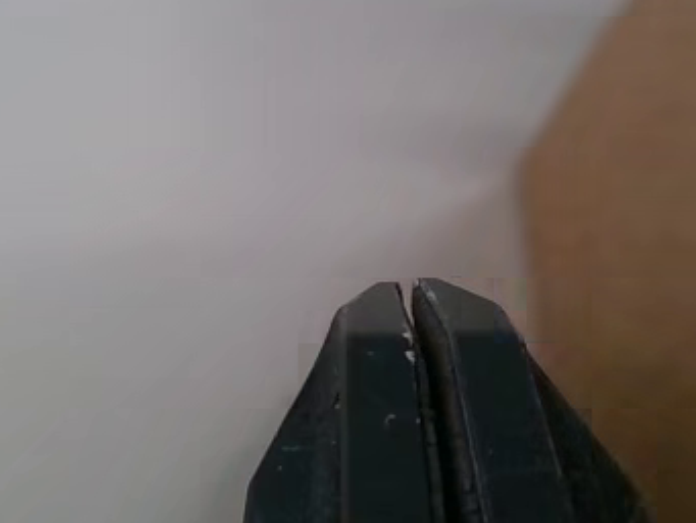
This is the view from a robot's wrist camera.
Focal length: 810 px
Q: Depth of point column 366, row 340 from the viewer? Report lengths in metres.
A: 0.075
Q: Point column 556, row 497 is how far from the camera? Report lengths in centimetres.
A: 6.1
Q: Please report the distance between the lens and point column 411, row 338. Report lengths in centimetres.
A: 7.6
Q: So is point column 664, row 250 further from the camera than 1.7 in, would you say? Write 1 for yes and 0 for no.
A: 1
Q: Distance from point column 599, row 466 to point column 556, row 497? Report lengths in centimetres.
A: 0.7
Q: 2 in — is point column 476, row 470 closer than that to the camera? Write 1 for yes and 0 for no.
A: 0
